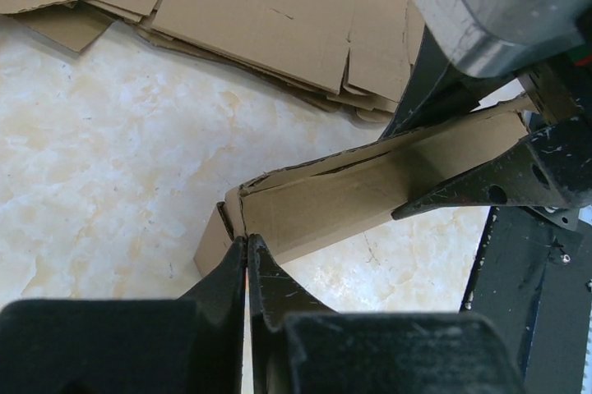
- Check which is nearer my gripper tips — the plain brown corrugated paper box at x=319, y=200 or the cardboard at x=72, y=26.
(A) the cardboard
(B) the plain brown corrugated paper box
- (B)
